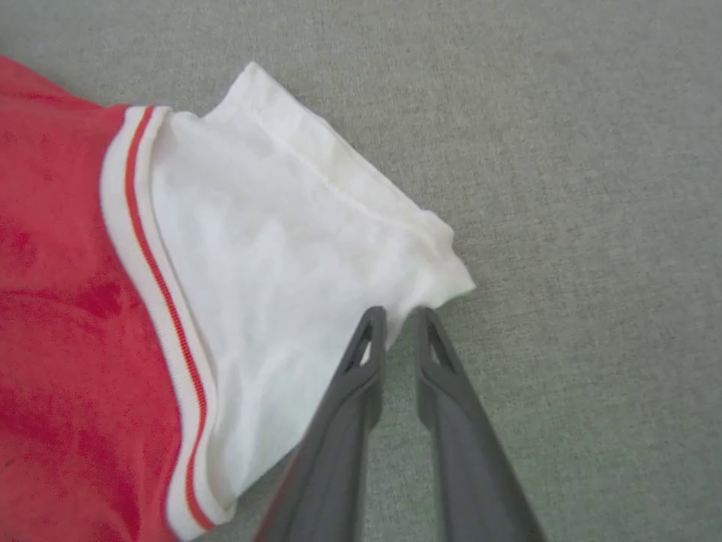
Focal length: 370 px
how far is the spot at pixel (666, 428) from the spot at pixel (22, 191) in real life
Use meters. ~0.245 meters
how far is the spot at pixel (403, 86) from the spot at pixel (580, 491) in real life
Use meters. ~0.172 meters
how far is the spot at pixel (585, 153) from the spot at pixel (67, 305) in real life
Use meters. ~0.206 meters
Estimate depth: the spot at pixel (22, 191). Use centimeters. ~14.5 centimeters
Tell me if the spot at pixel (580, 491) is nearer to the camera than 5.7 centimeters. no
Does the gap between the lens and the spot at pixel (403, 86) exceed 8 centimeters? yes
